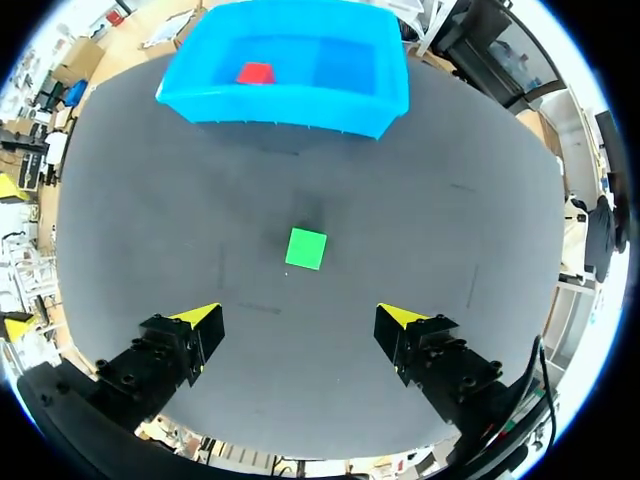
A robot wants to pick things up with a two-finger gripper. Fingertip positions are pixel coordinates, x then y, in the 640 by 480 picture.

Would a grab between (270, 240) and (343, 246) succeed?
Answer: Yes

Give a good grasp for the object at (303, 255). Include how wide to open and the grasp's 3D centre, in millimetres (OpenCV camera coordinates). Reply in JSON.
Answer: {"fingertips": [[279, 240], [333, 252]], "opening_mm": 50, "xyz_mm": [-1, 12, 190]}

